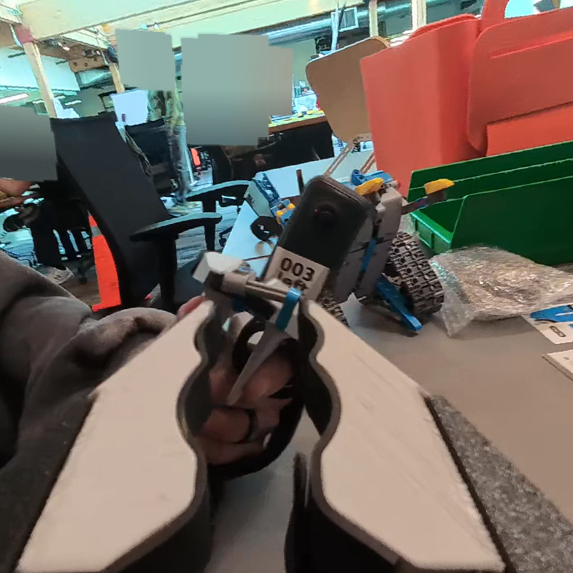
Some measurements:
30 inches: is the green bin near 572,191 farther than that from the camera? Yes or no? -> no
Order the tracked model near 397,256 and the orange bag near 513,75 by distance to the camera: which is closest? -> tracked model
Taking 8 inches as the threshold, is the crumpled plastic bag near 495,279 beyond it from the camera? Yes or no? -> yes
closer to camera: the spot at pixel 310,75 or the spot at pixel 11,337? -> spot at pixel 11,337
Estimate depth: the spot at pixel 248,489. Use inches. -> 11.3
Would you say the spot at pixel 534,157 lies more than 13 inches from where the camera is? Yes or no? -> yes
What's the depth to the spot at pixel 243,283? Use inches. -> 6.1
